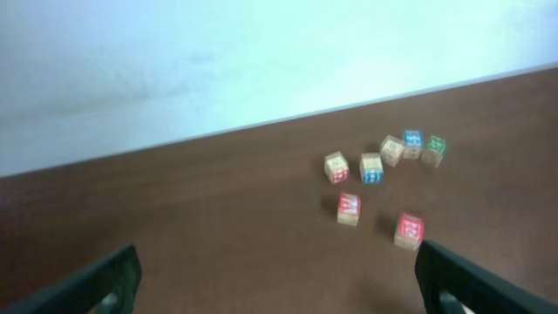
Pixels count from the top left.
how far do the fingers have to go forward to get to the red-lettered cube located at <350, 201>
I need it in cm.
The red-lettered cube located at <350, 201> is 28.5 centimeters ahead.
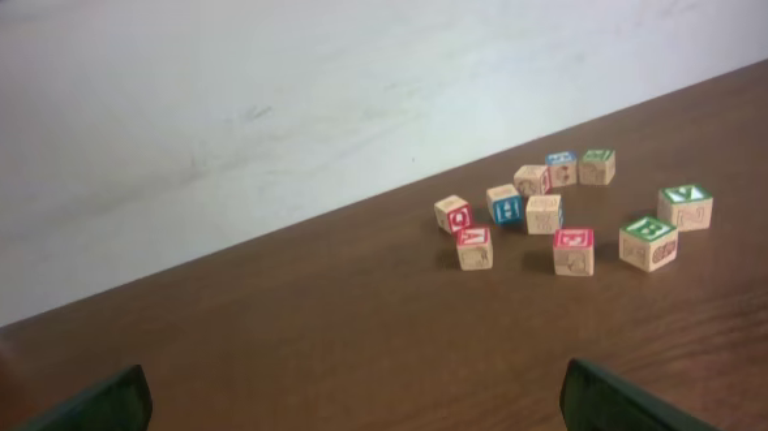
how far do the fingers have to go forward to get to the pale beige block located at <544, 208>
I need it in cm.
The pale beige block located at <544, 208> is 31.8 centimeters ahead.
